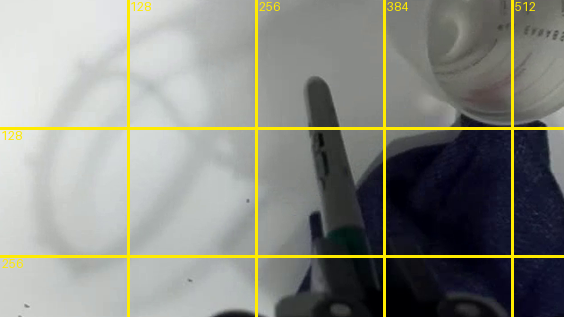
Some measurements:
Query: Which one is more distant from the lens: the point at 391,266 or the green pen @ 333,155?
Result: green pen @ 333,155
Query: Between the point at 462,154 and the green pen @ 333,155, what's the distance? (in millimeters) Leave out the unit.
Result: 222
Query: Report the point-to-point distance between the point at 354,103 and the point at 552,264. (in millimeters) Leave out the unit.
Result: 162
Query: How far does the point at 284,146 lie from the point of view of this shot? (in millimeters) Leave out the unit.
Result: 435
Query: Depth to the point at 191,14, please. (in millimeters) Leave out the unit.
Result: 406
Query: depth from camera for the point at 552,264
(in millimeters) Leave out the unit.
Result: 426
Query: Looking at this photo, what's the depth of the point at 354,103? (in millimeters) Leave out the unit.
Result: 435
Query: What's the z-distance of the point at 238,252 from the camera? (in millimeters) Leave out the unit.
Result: 451
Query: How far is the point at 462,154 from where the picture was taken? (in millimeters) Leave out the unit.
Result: 411
